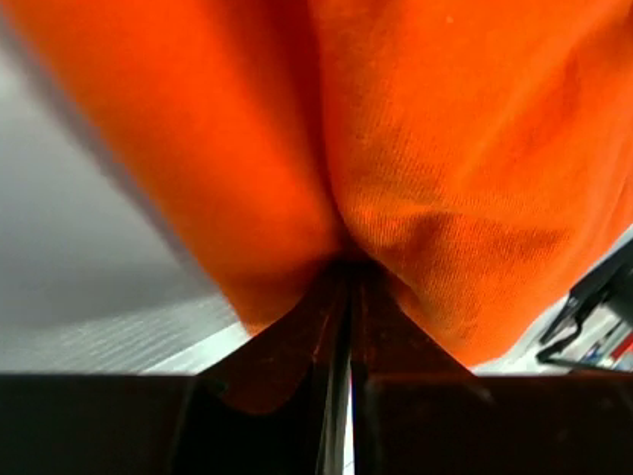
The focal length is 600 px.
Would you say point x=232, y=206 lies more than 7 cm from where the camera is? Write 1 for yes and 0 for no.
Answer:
1
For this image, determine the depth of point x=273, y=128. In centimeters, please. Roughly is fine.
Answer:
Around 10 cm.
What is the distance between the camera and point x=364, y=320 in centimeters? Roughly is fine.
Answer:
Around 10 cm.
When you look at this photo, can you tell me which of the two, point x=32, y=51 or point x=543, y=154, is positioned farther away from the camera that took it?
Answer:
Point x=543, y=154.
